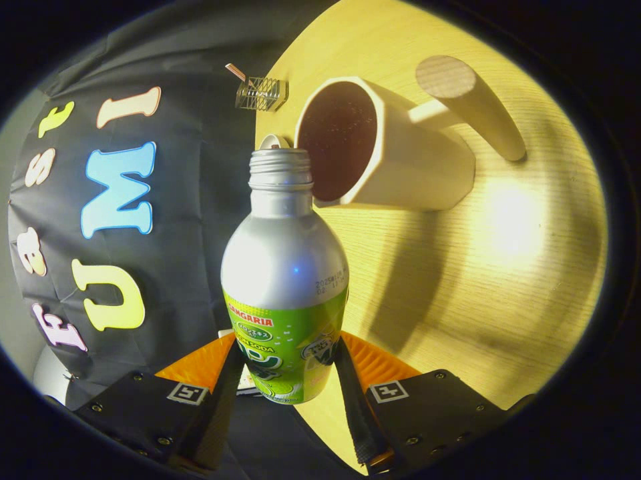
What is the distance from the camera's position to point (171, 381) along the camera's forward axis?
57mm

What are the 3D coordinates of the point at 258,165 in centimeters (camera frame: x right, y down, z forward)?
(-2.4, -3.5, 8.2)

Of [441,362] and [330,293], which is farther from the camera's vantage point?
[441,362]

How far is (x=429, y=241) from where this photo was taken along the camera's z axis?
0.189 m

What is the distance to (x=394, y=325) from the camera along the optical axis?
0.722 ft

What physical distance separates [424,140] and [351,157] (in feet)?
0.190

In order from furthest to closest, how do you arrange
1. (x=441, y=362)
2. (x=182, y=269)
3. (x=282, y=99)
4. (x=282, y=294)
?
(x=182, y=269), (x=282, y=99), (x=441, y=362), (x=282, y=294)

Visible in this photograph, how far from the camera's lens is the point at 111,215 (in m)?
0.474

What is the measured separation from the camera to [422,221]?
0.194 meters

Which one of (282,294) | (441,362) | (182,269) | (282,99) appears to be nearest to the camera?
(282,294)

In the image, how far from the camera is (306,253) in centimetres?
8.5

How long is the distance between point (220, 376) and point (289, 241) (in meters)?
0.083

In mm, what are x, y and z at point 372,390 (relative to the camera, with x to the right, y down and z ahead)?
(24, 69, 67)

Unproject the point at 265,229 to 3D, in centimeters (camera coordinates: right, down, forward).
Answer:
(-2.2, -0.5, 8.5)

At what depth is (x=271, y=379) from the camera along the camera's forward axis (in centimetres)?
10.4

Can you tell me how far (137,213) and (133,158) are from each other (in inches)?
9.39

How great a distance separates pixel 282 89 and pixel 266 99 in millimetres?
54

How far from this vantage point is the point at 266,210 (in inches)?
3.40

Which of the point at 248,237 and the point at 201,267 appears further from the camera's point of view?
the point at 201,267

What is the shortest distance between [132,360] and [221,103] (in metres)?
1.232

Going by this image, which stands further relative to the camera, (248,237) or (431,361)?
(431,361)

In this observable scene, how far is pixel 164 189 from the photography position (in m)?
0.565
